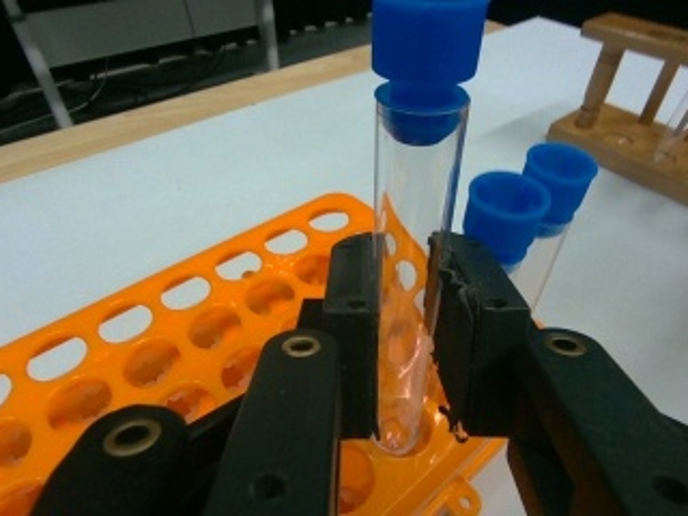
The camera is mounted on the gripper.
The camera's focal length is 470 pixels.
Q1. Judge whether the spot at column 570, row 134 lies more than 240 mm away from the camera.
[A] Yes
[B] No
A1. A

Q2. Which is closer to where the photo was taken from, the spot at column 235, row 54 or the spot at column 291, row 76?
[A] the spot at column 235, row 54
[B] the spot at column 291, row 76
A2. B

Q3. How far from the camera would you say the spot at column 254, row 44 is?
[A] 2188 mm
[B] 4377 mm
[C] 1094 mm
A3. A

Q4. Which is nearer in depth, the spot at column 474, row 355 or the spot at column 581, row 211?
[A] the spot at column 581, row 211
[B] the spot at column 474, row 355
A4. B

Q5. What's the z-distance of the spot at column 628, row 254 from the camera?
[A] 158 mm
[B] 60 mm
[C] 97 mm
[D] 256 mm
A5. D

Q6. Judging from the image, how far is the spot at column 474, row 355 from the spot at column 235, row 54?
[A] 2308 mm
[B] 1480 mm
[C] 3601 mm
A6. A

